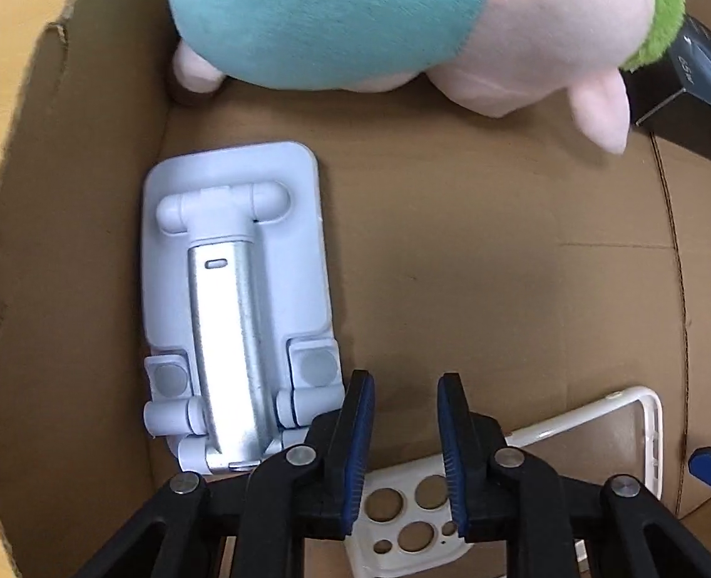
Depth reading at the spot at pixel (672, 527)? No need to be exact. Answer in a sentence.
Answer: Along the camera's viewing axis, the spot at pixel (672, 527) is 0.04 meters out.
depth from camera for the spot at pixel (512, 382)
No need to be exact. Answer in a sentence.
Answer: The distance between the lens and the spot at pixel (512, 382) is 0.14 meters.
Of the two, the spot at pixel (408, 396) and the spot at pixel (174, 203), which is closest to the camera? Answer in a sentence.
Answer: Comparing the spot at pixel (408, 396) and the spot at pixel (174, 203), the smaller distance from the camera belongs to the spot at pixel (174, 203).
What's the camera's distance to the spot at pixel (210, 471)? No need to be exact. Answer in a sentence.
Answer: From where the picture was taken, the spot at pixel (210, 471) is about 0.10 meters away.
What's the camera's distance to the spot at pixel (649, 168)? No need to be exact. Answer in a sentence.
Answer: The photo places the spot at pixel (649, 168) at a depth of 0.16 meters.
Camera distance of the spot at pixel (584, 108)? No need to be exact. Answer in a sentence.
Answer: Looking through the camera, the spot at pixel (584, 108) is about 0.12 meters away.
